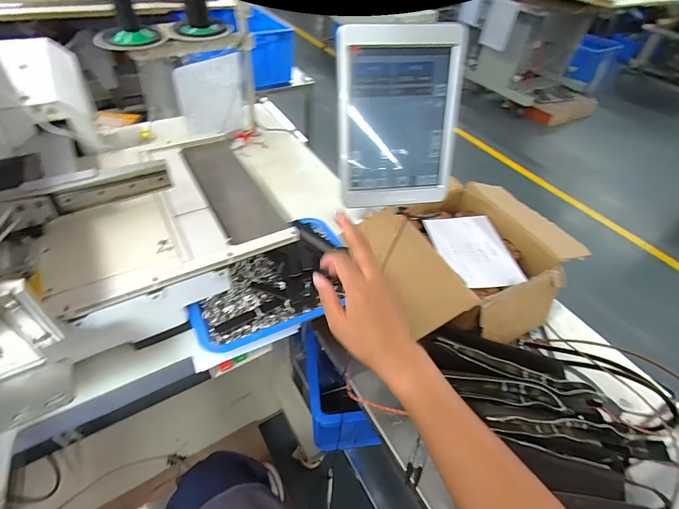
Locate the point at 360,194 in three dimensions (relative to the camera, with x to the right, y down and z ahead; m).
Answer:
(0.029, -0.080, 0.486)

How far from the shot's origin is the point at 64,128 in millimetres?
617

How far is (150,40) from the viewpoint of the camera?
2.394 ft

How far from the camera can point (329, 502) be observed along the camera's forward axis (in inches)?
39.49

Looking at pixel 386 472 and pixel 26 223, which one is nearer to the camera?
pixel 26 223

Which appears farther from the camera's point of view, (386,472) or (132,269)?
(386,472)

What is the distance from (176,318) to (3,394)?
0.216 metres

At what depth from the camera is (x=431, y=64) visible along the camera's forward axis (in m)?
0.434

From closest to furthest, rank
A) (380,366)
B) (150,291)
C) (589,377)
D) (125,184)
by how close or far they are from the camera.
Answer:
(380,366)
(150,291)
(125,184)
(589,377)

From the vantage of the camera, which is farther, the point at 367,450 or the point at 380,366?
the point at 367,450

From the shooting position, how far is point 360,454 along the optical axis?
0.853 metres

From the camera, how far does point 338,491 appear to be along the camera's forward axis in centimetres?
101.3

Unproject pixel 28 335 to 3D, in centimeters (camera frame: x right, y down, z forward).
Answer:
(-28.8, 7.5, 33.6)

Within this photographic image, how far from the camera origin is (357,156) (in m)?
0.466

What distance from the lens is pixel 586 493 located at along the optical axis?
0.489m

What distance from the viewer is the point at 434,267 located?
62.7cm

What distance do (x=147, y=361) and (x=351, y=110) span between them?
44.4cm

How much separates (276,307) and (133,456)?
0.792m

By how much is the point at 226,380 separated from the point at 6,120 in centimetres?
83.6

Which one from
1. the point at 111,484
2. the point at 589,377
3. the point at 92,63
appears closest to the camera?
the point at 589,377

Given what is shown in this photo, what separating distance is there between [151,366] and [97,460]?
0.715m

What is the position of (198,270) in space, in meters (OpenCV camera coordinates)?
(-0.189, 0.021, 0.483)

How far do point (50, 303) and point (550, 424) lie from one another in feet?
2.259
